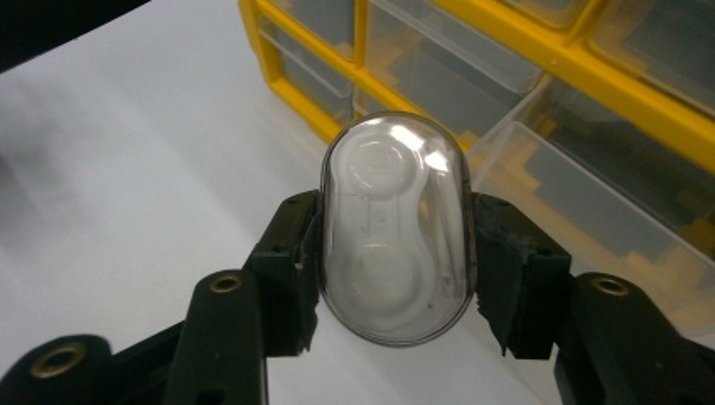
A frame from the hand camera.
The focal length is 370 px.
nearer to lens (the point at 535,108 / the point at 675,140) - the point at 675,140
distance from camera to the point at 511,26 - 159 mm
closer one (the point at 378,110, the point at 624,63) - the point at 624,63
